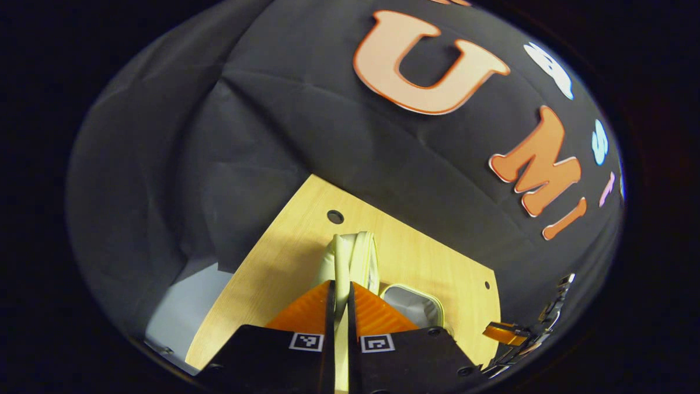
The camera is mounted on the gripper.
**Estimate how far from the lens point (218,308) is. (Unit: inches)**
9.2 in

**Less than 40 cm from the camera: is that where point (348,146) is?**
no

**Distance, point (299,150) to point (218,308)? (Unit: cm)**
57.4 cm

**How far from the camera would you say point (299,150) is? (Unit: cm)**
60.6 cm

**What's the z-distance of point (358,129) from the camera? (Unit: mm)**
501 mm

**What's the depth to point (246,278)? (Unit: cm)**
31.9 cm

